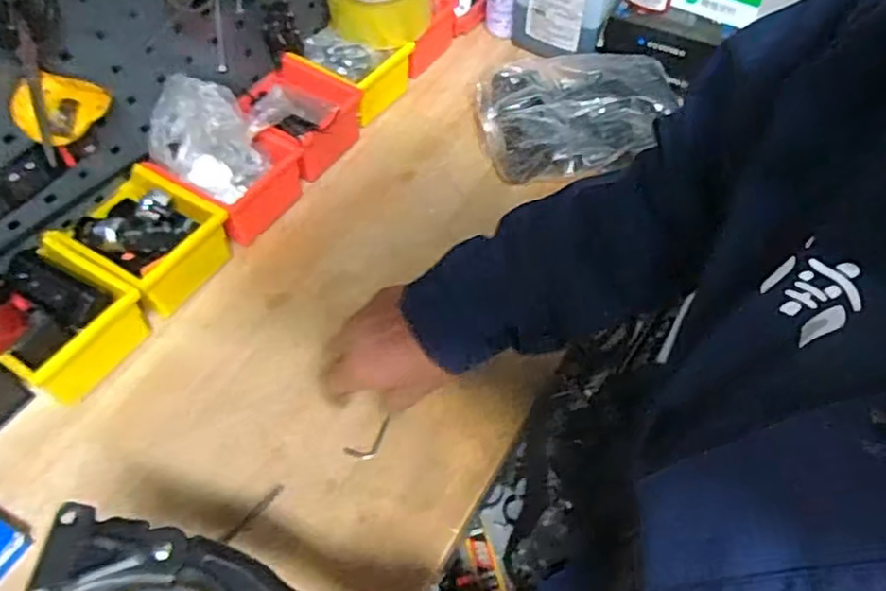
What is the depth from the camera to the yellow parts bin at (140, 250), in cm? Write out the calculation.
Edge pixels: (110, 195), (209, 279)
Real span parallel to the image plane: about 12.7 cm
Span in pixels = sqrt((209 - 110)^2 + (279 - 195)^2) = 130 px
Focal length: about 690 px
Distance from the camera = focal length * real span / span in pixels = 690 * 12.7 / 130 = 67.4 cm
